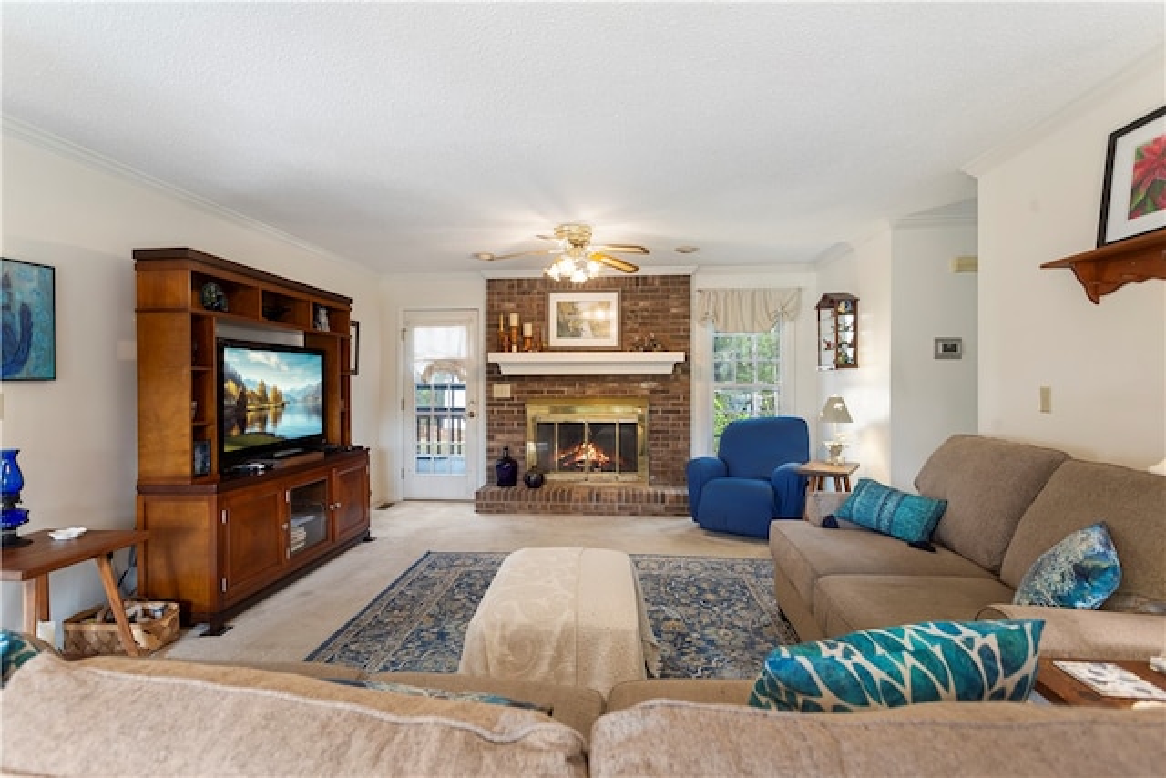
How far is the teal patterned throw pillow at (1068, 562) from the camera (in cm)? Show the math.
Endpoints: (1021, 578), (1122, 578)
Physical span ≈ 28.2 cm
Span in pixels = 1122 - 1021 = 101 px
Focal length ≈ 520 px
Depth = focal length * physical span / span in pixels = 520 * 28.2 / 101 = 145.2 cm
